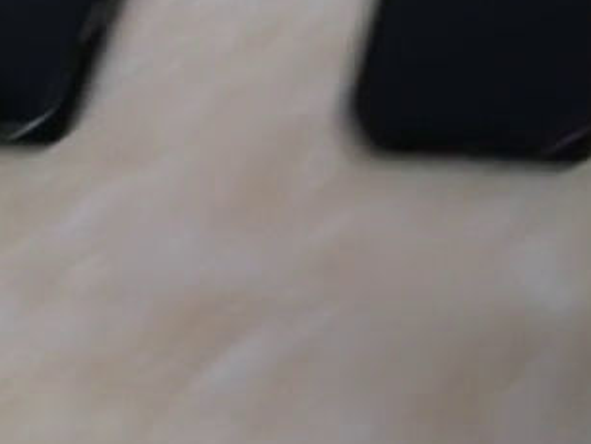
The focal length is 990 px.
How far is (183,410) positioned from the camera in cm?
27.2

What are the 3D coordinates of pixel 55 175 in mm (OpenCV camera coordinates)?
(-82, -16, 332)

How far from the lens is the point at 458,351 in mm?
252

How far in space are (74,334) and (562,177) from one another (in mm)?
152

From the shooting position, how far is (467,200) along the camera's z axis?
0.891ft

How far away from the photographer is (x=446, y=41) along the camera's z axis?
0.941 feet

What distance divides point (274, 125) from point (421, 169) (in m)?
0.05

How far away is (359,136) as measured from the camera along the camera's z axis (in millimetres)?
290

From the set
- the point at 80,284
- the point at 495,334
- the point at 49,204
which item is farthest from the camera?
the point at 49,204

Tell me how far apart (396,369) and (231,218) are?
0.240 ft

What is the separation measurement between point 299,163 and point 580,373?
10.6cm

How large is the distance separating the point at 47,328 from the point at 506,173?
14.7cm

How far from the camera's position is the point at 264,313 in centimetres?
27.7

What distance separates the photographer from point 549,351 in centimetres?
24.4

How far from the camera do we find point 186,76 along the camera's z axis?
1.088ft

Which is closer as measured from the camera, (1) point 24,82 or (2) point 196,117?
(2) point 196,117

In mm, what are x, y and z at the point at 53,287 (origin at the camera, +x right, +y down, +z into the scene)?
(-77, 21, 309)

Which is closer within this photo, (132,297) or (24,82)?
(132,297)

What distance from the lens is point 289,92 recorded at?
0.31 metres

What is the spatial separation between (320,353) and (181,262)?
0.06 m

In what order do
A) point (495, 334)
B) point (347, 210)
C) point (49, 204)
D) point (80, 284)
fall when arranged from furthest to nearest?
point (49, 204) → point (80, 284) → point (347, 210) → point (495, 334)

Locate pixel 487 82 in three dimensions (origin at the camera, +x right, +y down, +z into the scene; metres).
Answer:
(0.054, -0.039, 0.276)

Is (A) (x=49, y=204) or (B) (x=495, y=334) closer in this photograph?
(B) (x=495, y=334)
